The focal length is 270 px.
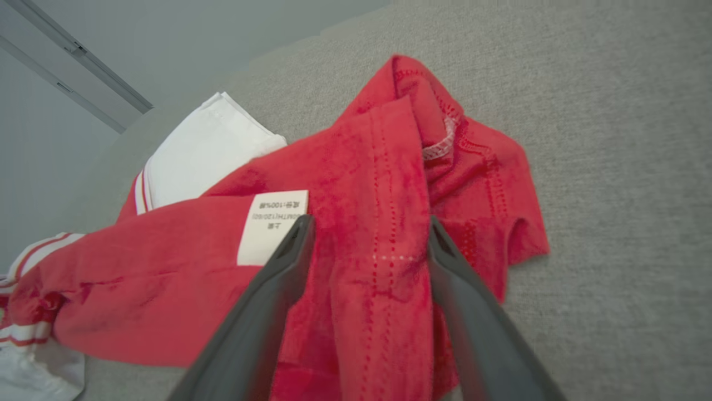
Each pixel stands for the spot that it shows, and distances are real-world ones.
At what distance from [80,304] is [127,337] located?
0.149 ft

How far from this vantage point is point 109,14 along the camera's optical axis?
66.3 centimetres

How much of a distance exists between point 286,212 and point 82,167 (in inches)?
38.25

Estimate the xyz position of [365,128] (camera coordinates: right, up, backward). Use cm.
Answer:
(0.4, 2.9, -11.3)

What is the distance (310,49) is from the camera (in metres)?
0.294

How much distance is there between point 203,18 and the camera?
0.646 metres

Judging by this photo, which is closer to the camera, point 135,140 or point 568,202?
point 568,202

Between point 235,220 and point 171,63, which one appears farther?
point 171,63

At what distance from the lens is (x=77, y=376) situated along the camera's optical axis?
17.5 centimetres

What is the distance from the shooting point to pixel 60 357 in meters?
0.172

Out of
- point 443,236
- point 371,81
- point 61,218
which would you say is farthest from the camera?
point 61,218

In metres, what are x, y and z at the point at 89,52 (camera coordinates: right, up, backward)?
(-0.790, 0.435, -0.766)

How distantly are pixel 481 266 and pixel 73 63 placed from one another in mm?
1147

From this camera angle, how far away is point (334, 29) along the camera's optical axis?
0.308m

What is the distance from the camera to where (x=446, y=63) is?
0.577 ft

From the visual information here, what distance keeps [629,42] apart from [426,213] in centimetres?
14.4

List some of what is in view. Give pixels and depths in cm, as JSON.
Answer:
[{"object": "white label", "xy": [272, 225], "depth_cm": 11.5}]

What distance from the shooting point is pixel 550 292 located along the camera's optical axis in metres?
0.091
